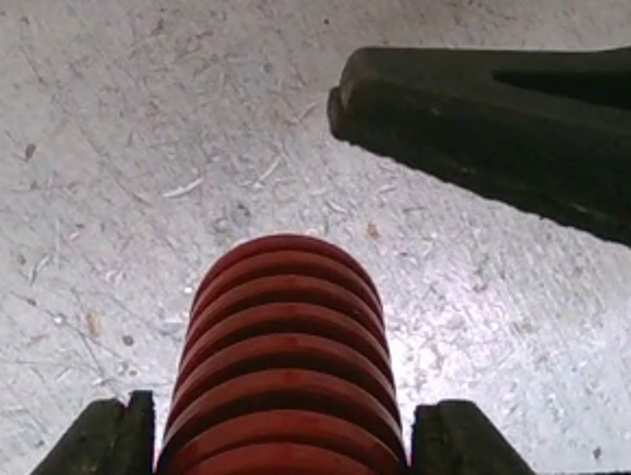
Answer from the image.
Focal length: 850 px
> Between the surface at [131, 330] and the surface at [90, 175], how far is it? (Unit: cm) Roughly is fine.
5
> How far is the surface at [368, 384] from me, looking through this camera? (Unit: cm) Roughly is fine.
10
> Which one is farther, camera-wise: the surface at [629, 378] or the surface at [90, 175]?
surface at [629, 378]
